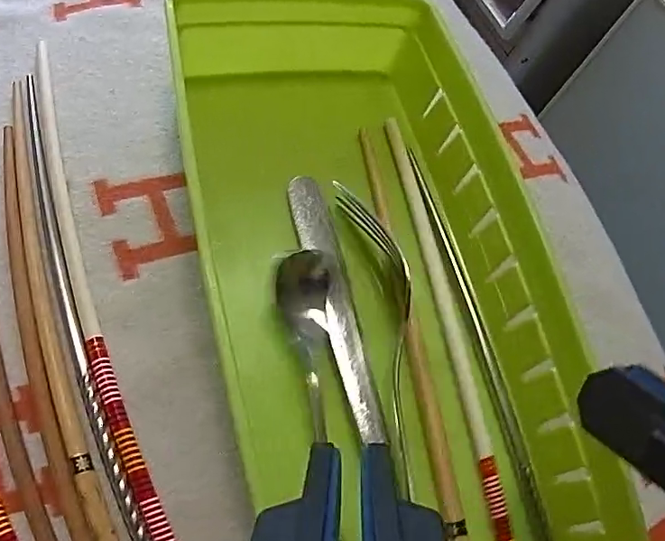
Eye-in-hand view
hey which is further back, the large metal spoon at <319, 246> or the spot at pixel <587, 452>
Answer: large metal spoon at <319, 246>
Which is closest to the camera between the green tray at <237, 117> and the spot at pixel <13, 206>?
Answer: spot at pixel <13, 206>
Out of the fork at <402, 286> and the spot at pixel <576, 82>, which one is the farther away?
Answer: spot at pixel <576, 82>
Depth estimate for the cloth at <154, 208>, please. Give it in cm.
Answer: 20.3
